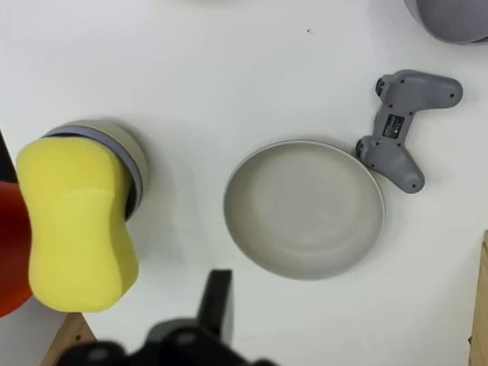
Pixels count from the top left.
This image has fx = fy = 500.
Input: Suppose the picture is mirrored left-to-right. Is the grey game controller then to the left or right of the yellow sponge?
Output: Left
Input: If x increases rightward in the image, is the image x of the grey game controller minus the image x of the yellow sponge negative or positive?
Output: Positive
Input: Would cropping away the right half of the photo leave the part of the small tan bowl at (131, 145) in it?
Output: Yes
